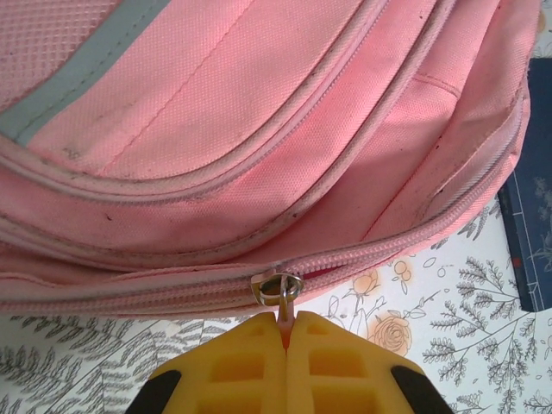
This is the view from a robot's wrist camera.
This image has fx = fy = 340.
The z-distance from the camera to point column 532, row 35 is 0.14 metres.
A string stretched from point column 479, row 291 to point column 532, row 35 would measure 0.16 metres.
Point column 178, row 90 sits 0.11 metres from the camera.
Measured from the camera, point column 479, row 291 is 0.22 metres away.
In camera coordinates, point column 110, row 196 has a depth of 0.11 metres.
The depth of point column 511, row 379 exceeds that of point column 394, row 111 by 0.08 metres.
